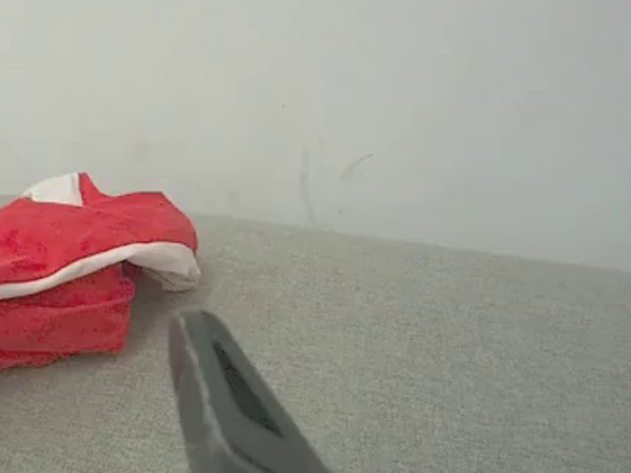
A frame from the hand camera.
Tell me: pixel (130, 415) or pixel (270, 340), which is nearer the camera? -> pixel (130, 415)
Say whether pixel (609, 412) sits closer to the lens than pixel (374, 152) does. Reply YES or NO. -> YES
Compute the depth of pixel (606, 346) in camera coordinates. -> about 42.3cm
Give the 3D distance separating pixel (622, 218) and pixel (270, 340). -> about 39.2cm
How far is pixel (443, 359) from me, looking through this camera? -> about 38.9cm
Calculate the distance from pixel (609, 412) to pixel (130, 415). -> about 19.5cm
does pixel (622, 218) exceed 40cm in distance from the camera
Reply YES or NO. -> YES
